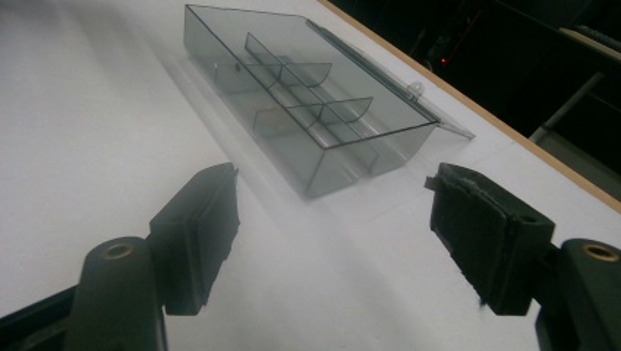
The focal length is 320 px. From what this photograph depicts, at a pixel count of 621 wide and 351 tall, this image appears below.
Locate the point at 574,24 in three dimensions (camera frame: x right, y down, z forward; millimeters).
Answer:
(999, -571, 1193)

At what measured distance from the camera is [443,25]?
1.802 metres

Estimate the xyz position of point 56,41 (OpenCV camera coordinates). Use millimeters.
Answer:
(-194, -103, 242)

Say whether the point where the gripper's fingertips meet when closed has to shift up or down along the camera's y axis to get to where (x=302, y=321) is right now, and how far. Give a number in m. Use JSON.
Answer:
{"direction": "down", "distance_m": 0.059}

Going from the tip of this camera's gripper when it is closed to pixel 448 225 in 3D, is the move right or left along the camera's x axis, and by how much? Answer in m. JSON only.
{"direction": "right", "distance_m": 0.030}

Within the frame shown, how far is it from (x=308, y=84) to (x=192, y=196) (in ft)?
0.829

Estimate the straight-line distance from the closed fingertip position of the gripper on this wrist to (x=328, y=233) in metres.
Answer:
0.078

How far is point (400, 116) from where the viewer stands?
263 millimetres

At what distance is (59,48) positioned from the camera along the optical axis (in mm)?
236

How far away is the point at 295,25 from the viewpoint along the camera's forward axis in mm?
322

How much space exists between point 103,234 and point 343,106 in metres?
0.189

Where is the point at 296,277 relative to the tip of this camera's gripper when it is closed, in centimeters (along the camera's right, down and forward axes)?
(-1.5, 4.4, 4.6)

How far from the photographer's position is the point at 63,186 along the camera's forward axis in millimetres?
155

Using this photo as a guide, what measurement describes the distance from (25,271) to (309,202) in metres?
0.136

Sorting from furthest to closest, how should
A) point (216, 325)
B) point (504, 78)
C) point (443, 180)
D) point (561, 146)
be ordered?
point (504, 78) → point (561, 146) → point (216, 325) → point (443, 180)

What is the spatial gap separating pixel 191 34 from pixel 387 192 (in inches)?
7.85

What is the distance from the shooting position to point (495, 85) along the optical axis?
155.2 cm

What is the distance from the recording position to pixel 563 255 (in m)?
0.062

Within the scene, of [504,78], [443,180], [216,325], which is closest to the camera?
[443,180]

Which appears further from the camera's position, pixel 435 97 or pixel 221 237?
pixel 435 97

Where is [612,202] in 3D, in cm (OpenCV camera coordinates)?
(36.9, 3.3, 38.6)

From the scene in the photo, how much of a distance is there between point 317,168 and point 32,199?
13.6 cm

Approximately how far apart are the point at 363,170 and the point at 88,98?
0.616 feet

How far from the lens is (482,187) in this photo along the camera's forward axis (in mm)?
81

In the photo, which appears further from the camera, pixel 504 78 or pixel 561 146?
pixel 504 78

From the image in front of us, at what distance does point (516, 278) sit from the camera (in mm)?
69

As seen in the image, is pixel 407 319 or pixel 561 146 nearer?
pixel 407 319
